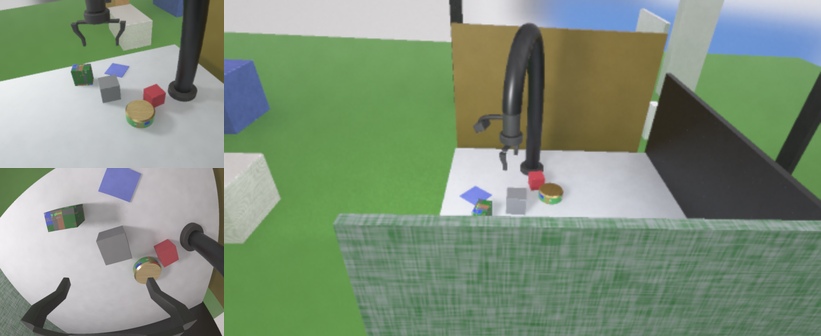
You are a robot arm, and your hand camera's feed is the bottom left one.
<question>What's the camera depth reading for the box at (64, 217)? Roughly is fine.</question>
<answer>About 19 cm.</answer>
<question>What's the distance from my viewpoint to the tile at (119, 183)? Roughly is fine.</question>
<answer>Roughly 22 cm from the viewpoint.</answer>
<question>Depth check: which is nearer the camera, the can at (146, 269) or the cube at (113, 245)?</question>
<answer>The cube.</answer>
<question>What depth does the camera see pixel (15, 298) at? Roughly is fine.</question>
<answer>Depth: 38 cm.</answer>
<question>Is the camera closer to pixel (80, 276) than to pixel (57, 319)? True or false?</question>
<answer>True</answer>
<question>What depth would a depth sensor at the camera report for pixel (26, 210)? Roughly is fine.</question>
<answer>Looks like 24 cm.</answer>
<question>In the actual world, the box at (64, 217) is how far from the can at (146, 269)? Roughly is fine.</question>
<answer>Looks like 24 cm.</answer>
